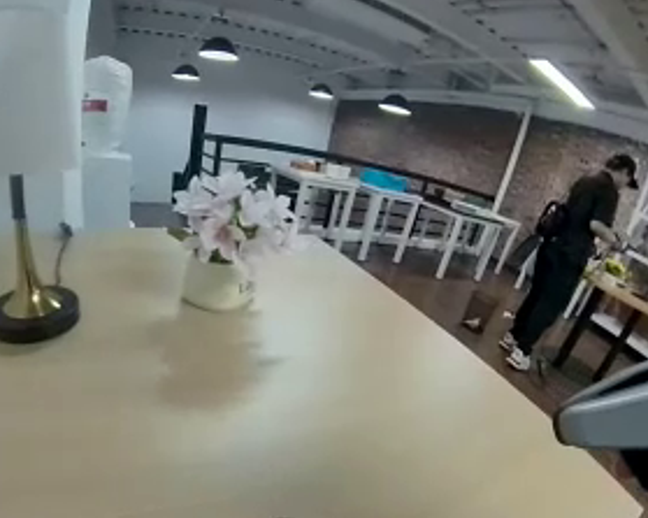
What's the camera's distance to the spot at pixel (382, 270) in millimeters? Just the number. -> 3862
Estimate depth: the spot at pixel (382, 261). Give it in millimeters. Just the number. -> 4195
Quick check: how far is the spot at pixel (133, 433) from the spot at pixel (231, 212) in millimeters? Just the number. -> 303
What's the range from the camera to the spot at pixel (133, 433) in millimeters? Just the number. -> 260
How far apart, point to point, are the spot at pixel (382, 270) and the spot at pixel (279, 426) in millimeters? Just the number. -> 3606
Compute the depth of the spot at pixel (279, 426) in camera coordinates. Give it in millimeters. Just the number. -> 320
